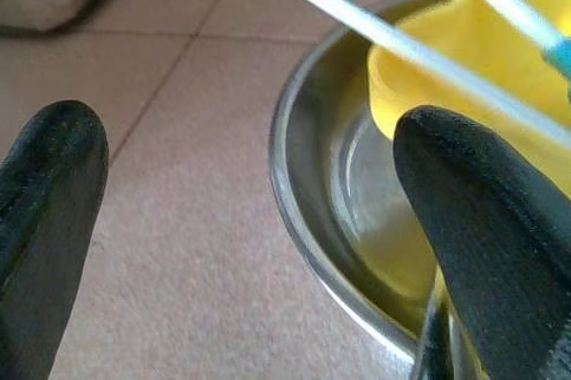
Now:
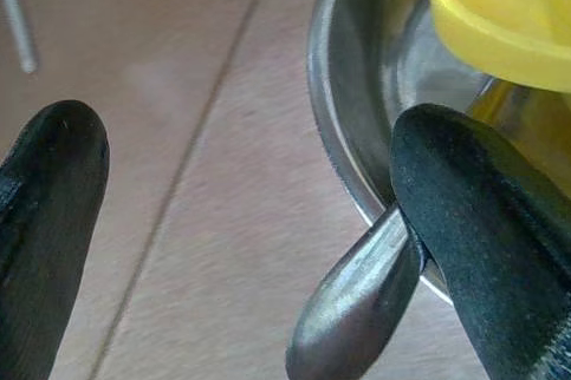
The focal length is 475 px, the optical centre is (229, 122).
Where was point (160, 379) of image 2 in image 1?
out of view
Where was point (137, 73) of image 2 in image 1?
hidden
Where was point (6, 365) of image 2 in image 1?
on the gripper
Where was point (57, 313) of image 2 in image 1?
on the gripper
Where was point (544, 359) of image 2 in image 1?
on the gripper
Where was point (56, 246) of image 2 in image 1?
on the gripper
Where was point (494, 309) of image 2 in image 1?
on the gripper
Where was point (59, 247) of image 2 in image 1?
on the gripper
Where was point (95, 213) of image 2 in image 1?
on the gripper
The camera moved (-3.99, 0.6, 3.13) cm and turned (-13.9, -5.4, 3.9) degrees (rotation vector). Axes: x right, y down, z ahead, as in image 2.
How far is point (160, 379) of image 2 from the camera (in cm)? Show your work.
In image 1: out of view, so can't triangulate
Depth by eye ≈ 14.1 cm
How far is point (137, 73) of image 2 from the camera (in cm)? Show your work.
In image 1: hidden, so can't triangulate
Depth by eye ≈ 20.1 cm
